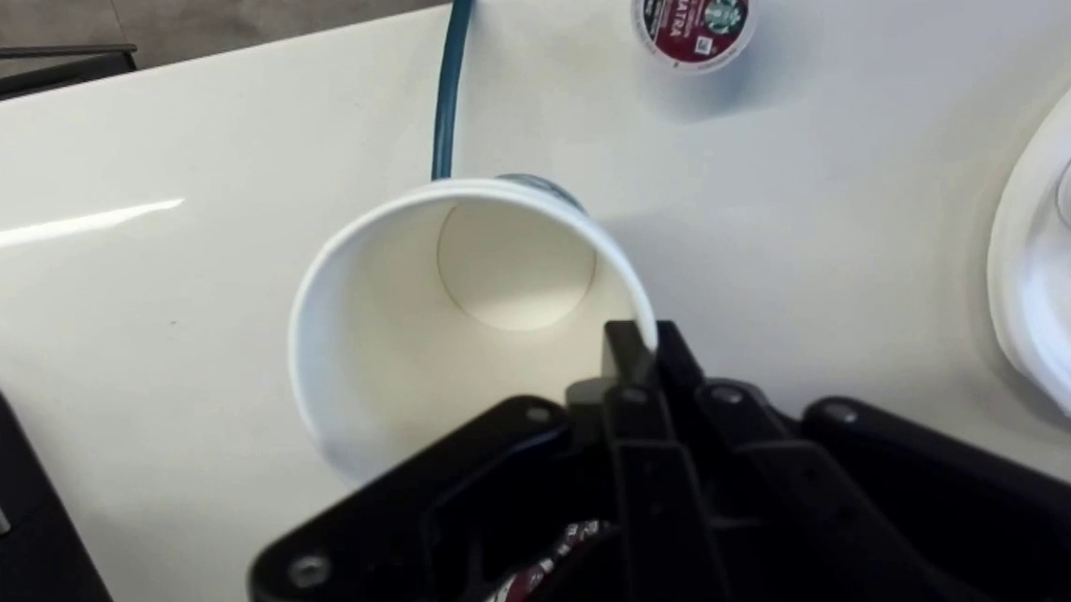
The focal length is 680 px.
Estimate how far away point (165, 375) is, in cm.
39.5
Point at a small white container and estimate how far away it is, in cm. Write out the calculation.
Pixel: (693, 7)
Opposite edges: (632, 14), (756, 14)
Size in pixels = 756 - 632 = 124 px
Actual size ~ 4.8 cm
Depth = focal length * actual size / size in pixels = 680 * 4.8 / 124 = 26.3 cm
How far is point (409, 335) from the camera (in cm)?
21.6
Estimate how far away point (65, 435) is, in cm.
41.6
